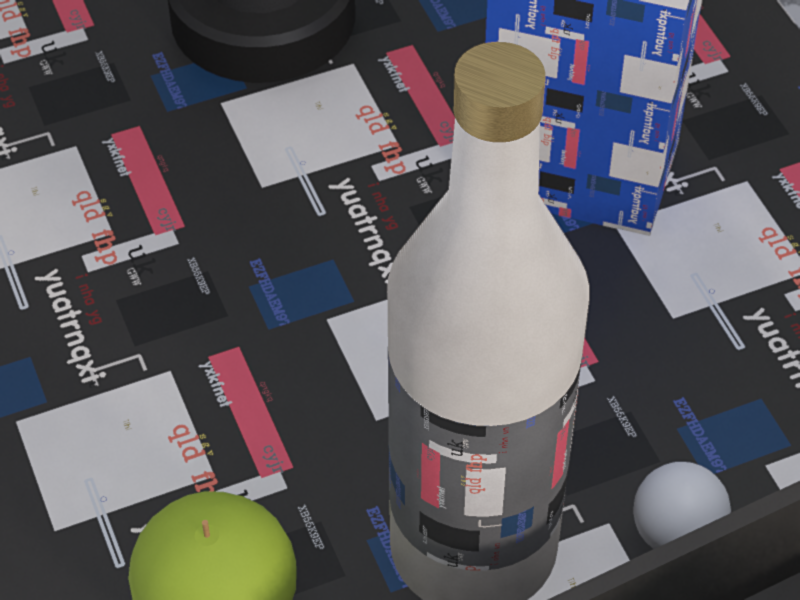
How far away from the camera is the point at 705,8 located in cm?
108.6

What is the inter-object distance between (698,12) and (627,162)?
0.080m

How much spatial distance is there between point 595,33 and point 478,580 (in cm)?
25.5

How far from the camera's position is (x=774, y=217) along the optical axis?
993mm

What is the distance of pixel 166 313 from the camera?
0.956 metres

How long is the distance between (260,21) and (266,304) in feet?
0.547

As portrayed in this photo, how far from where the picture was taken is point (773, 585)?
86.0 cm

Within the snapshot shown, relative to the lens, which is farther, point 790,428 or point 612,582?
point 790,428

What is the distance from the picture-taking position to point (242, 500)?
825 mm

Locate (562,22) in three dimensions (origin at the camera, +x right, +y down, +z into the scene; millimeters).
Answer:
(74, -127, 888)

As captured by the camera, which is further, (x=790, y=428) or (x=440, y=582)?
(x=790, y=428)

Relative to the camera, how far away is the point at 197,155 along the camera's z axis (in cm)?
102.0

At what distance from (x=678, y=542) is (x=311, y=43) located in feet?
1.234

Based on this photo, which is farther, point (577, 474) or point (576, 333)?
point (577, 474)

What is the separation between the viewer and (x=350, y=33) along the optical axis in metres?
1.067

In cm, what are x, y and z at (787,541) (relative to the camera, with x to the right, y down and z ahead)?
(16.6, 10.3, 83.0)

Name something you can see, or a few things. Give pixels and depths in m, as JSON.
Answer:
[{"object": "ball", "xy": [678, 502], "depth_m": 0.842}]

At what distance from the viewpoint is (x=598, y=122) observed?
0.932 m
